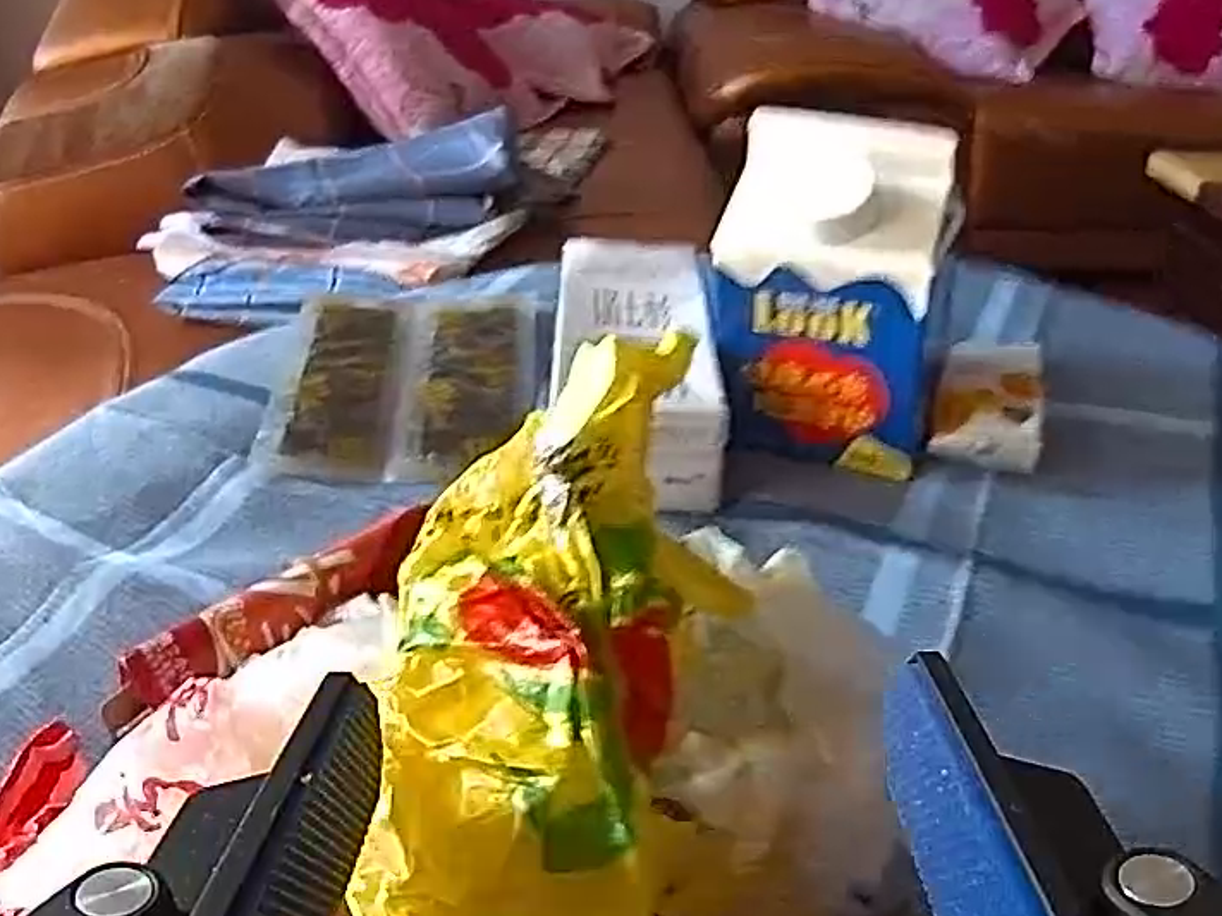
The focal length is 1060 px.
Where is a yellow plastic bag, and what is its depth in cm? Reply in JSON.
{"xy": [516, 882], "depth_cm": 11.2}
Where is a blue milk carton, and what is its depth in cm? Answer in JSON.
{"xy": [841, 222], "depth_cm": 31.6}
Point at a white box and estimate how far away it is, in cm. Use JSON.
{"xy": [640, 293], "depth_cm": 38.8}
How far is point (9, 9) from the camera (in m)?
2.366
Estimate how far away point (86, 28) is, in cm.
134.5
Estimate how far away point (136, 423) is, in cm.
37.7
